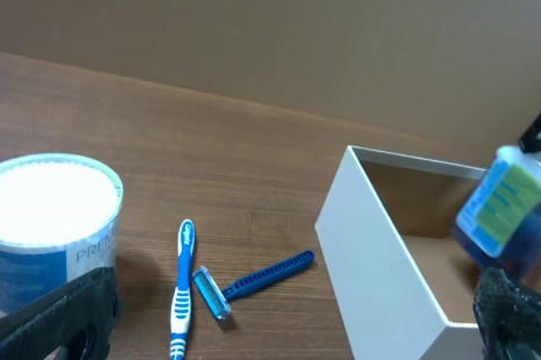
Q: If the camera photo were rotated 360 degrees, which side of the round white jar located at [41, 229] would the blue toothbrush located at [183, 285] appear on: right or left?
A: right
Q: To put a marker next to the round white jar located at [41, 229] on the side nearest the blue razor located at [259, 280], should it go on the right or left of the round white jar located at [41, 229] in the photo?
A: right
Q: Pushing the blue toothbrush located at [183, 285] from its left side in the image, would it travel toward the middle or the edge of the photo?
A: the middle
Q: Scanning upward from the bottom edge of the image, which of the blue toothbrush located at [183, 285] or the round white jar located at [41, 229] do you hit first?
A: the blue toothbrush
